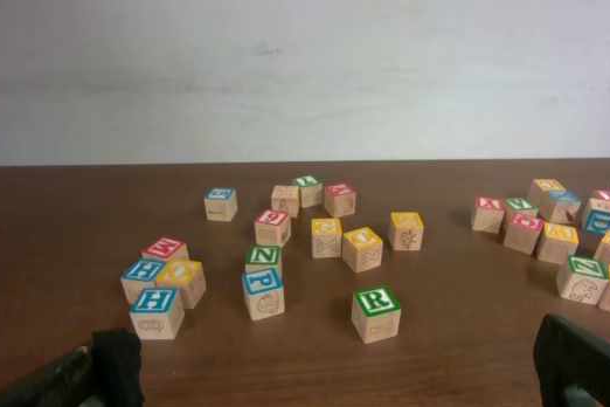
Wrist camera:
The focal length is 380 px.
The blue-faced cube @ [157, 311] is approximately 4.1 cm in width.
